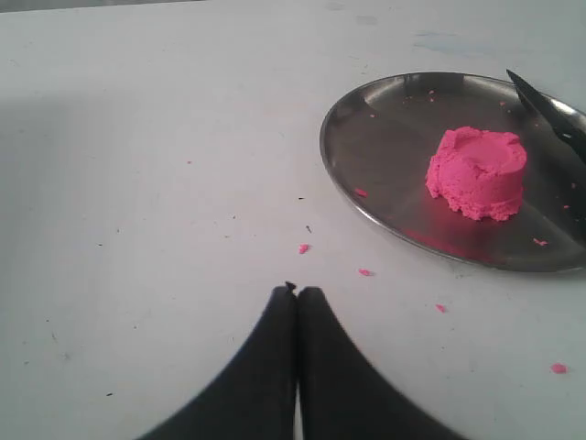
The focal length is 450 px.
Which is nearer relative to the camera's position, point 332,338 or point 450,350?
point 332,338

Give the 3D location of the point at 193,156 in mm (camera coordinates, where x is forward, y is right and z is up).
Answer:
(384, -84, 37)

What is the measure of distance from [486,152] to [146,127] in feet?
0.96

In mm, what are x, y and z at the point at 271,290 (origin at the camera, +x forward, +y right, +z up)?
(282, -13, -57)

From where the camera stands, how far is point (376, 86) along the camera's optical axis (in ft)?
1.49

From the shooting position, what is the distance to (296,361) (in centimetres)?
9.1

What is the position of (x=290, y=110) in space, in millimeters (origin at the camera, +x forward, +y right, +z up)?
(444, -2, 88)

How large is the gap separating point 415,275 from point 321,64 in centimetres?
30.3

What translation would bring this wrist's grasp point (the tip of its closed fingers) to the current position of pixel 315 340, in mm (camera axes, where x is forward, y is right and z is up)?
(-32, 3, 4)

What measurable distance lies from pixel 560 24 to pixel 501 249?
469 mm

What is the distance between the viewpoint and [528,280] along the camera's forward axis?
29.8cm

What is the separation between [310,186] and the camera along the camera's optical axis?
1.179ft

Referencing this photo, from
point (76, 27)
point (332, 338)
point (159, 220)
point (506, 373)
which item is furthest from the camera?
point (76, 27)

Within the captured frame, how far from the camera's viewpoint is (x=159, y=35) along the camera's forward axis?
56.1 cm

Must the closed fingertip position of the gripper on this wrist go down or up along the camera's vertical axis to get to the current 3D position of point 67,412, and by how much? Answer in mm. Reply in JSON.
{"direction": "down", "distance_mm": 73}

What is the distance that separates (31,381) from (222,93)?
1.023ft

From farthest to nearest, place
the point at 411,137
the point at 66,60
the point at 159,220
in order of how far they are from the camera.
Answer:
the point at 66,60, the point at 411,137, the point at 159,220

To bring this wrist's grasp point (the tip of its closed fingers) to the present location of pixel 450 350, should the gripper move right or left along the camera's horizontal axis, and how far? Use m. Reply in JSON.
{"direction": "right", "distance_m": 0.087}

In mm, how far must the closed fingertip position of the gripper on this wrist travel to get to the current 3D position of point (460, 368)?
168

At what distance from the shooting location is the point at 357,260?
30.4 cm

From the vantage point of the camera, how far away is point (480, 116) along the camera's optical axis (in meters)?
0.44

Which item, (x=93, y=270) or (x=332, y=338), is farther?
(x=93, y=270)

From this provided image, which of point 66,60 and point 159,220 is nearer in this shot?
point 159,220

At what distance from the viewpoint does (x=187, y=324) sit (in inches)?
10.33

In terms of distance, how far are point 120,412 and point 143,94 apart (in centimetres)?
32.2

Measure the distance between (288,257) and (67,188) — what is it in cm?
18.2

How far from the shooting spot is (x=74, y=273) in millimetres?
287
